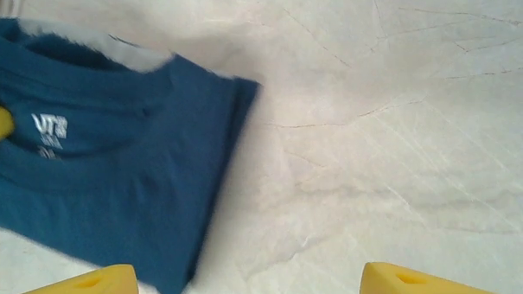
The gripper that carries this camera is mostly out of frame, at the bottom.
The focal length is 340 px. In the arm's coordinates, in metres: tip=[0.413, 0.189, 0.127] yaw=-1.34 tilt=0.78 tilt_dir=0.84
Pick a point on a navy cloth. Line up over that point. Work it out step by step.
Navy cloth: at (106, 174)
Where the gripper would land: (348, 242)
Offset right in the image ≈ -0.139 m
Offset up in the image ≈ 0.042 m
Image right, in the arm's axes = (cos(yaw), sin(yaw)) = (cos(-1.34), sin(-1.34)) = (0.229, -0.973)
Image up, in the arm's axes = (-sin(yaw), cos(yaw)) = (0.973, 0.229)
Move = offset right * image right + offset up * image up = -0.139 * (0.229, -0.973) + 0.042 * (0.973, 0.229) = (0.009, 0.145) m
Goal = tip + move = (0.413, 0.189) + (0.009, 0.145) = (0.422, 0.334) m
Distance to move = sqrt(0.009^2 + 0.145^2) = 0.145 m
Lined up to begin with (within 0.02 m)? 0.145 >= 0.02, so no
